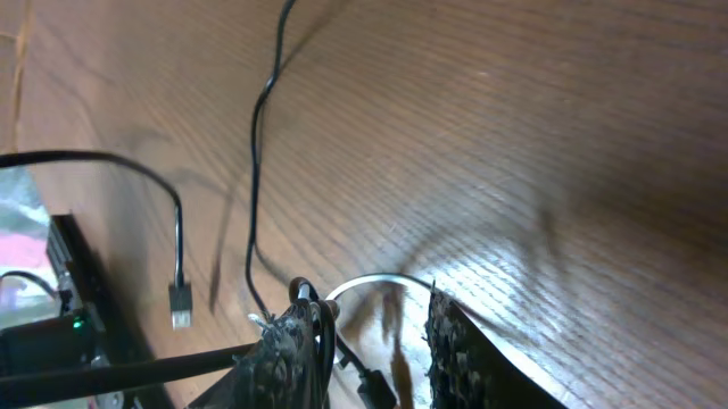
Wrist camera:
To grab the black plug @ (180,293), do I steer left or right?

Left.

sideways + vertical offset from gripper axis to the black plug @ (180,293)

14.4 cm to the left; 11.5 cm down.

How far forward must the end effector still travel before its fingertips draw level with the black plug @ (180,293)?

16.2 cm.

